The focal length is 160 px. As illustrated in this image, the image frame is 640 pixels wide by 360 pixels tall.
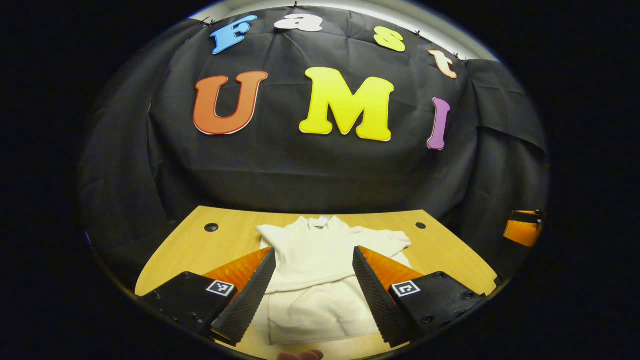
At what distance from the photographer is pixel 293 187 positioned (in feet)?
1.98

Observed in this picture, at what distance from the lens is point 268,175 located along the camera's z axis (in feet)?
1.89

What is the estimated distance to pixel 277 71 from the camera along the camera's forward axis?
17.65 inches

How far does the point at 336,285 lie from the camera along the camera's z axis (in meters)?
0.29

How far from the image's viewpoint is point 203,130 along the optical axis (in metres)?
0.48

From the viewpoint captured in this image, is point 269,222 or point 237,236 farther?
point 269,222

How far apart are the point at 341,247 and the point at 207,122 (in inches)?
27.72

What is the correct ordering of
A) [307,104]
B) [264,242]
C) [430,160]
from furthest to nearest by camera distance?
[430,160]
[307,104]
[264,242]

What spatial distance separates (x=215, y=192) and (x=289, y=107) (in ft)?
1.59

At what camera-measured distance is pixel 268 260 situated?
115 mm

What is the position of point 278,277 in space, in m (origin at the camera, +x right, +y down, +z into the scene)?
(-0.093, 0.242, 0.295)

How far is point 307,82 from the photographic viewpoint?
0.47 metres

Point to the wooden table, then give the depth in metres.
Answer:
(224, 240), 0.392 metres

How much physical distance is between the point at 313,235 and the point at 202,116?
26.25 inches

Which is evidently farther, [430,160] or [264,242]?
[430,160]

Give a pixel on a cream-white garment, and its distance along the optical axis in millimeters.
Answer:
(320, 270), 340 millimeters

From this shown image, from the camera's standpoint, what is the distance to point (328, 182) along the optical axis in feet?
2.01

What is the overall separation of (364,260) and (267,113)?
568mm

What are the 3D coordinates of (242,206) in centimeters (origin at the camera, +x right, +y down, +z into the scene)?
(-32.3, 11.1, 61.1)
